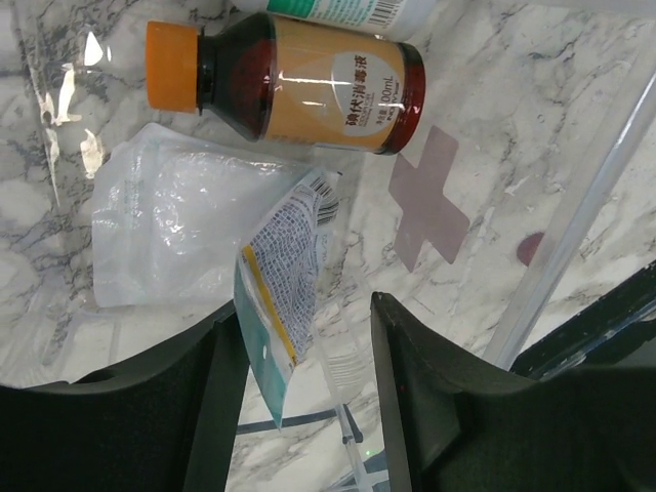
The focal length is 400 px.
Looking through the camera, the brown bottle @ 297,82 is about 13.6cm away.
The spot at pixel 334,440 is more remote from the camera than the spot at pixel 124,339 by 12.6cm.
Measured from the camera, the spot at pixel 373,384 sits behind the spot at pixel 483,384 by 25.9cm.
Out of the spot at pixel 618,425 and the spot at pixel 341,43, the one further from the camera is the spot at pixel 341,43.
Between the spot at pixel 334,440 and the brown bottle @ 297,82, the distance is 31.5cm.
